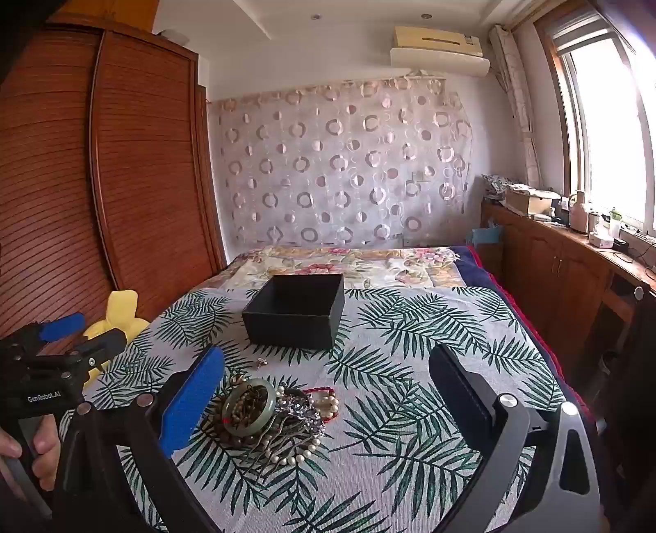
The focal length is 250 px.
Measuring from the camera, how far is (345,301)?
0.453 meters

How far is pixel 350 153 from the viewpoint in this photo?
1.947 m

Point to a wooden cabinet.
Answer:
(574, 262)

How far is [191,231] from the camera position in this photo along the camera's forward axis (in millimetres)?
1241

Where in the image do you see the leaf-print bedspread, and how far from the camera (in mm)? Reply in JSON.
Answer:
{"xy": [402, 393], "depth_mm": 252}

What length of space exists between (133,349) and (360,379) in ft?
1.312

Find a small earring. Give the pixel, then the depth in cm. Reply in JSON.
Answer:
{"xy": [261, 362], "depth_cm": 31.9}

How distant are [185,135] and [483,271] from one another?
1.754 meters

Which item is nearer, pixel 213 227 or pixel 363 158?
pixel 213 227

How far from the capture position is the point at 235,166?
6.917 feet

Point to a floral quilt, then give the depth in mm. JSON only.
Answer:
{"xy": [349, 264], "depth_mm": 1394}

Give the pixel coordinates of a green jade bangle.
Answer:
[250, 408]

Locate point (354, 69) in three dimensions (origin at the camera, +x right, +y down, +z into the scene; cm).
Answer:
(24.2, -178.5, 163.0)

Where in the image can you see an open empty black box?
[297, 309]

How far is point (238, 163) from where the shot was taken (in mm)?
2095

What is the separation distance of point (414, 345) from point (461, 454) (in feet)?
0.568

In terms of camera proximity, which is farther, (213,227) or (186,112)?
(213,227)

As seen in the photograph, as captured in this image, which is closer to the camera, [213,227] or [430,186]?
[213,227]

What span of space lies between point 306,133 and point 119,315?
6.466ft

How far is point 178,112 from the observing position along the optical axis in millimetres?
969

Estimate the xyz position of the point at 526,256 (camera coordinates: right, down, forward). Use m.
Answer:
(1.313, -0.136, 1.278)

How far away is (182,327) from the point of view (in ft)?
1.357

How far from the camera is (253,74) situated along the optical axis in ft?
5.699
